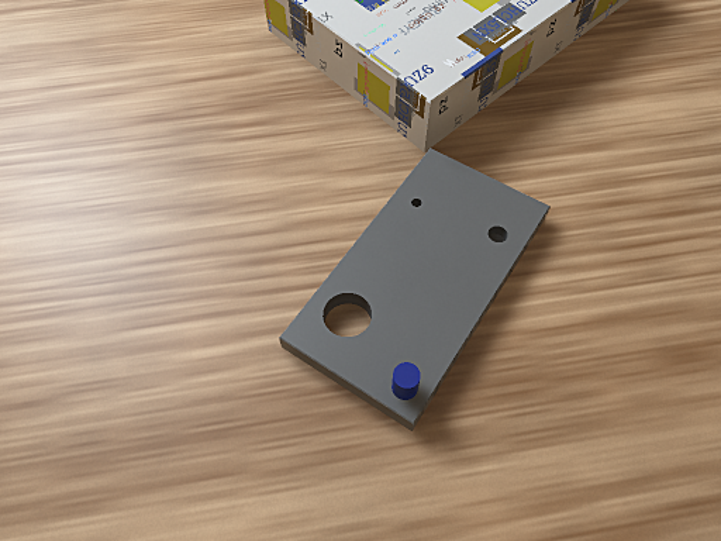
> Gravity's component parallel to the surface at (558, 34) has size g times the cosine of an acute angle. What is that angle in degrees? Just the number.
0
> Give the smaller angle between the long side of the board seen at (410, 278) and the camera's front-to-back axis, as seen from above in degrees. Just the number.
35
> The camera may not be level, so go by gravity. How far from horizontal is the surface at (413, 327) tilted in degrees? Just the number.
0
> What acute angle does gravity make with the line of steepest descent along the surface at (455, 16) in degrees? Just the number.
90
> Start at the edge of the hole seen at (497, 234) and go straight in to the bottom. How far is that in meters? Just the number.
0.006
